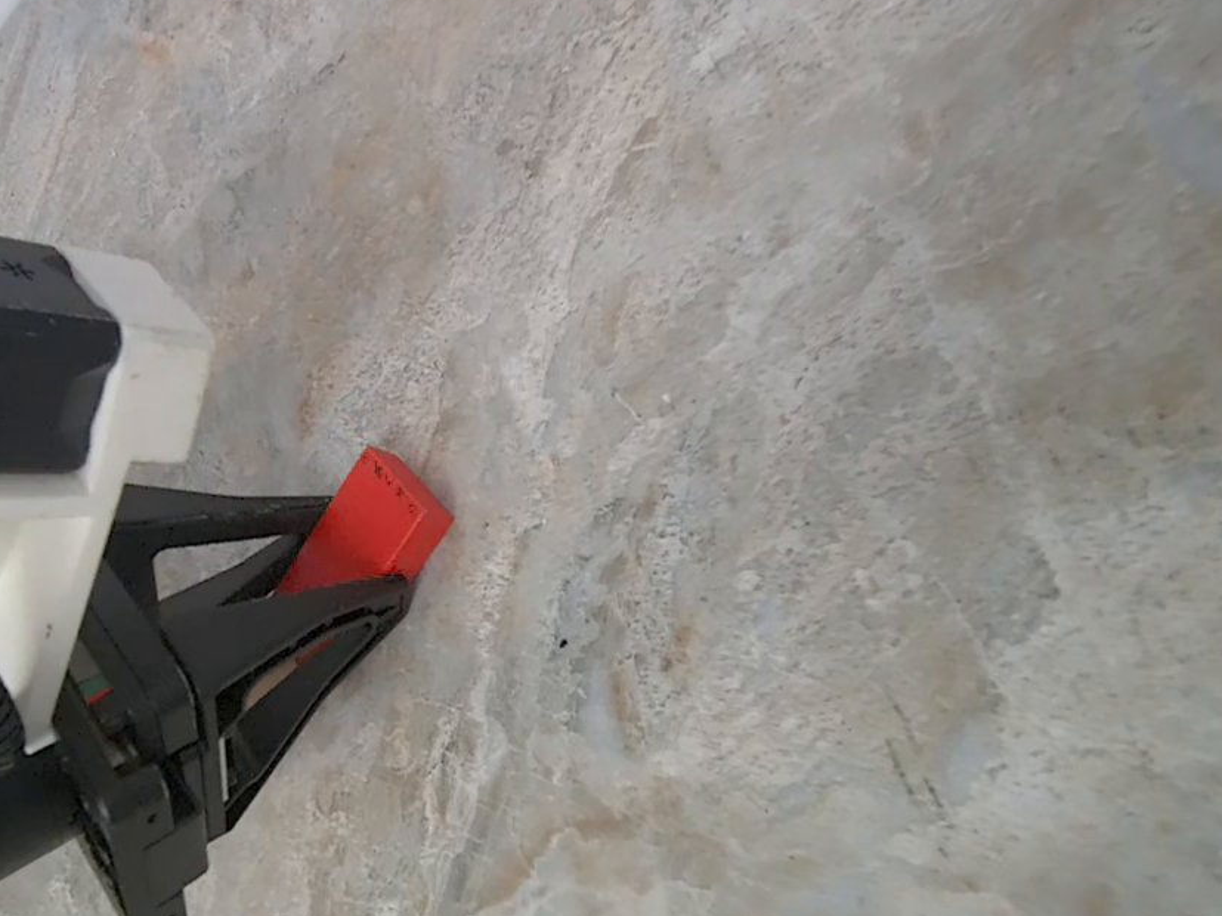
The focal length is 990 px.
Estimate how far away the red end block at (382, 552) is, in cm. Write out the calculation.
True size ≈ 3.3 cm
Edges: (324, 515), (418, 575)
Apparent size = √((418 − 324)² + (575 − 515)²) = 112 px
Depth = focal length × true size ÷ apparent size = 990 × 3.3 ÷ 112 = 29.2 cm
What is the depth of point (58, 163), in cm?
44.4
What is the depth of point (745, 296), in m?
0.241
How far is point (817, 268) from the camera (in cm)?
23.2
